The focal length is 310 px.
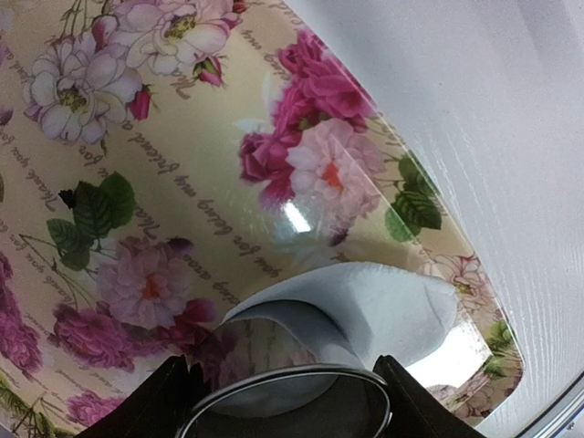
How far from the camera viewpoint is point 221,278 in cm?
9.3

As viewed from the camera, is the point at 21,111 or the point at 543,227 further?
the point at 543,227

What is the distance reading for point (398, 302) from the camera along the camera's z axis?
0.307ft

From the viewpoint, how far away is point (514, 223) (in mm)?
108

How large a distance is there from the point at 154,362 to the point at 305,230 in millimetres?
72

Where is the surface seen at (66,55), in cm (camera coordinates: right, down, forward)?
(-6.5, -4.7, 6.8)

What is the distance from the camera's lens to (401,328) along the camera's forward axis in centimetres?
9.6

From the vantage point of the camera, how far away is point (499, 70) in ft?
0.294

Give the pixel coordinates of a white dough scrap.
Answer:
(365, 306)

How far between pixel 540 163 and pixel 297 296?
0.388ft

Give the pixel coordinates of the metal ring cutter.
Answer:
(285, 394)

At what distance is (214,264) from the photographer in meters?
0.091

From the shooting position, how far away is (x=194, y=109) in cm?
7.9

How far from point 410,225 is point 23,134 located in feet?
0.423

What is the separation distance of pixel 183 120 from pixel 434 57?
0.082 metres

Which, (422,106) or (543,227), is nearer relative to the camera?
(422,106)

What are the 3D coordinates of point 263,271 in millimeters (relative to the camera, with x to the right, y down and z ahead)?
(-6, 18, 94)

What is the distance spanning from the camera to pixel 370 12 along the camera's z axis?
8.0 centimetres
